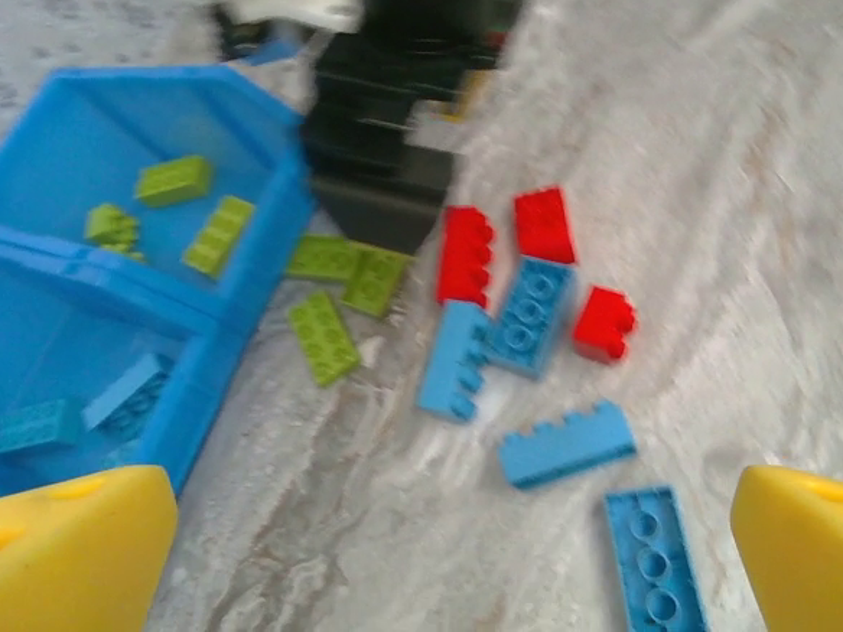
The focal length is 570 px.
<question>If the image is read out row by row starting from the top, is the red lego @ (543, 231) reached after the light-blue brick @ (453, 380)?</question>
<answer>No.</answer>
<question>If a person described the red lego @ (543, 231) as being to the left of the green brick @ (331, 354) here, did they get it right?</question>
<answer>No.</answer>
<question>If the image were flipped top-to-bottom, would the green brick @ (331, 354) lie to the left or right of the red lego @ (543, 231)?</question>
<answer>Left.</answer>
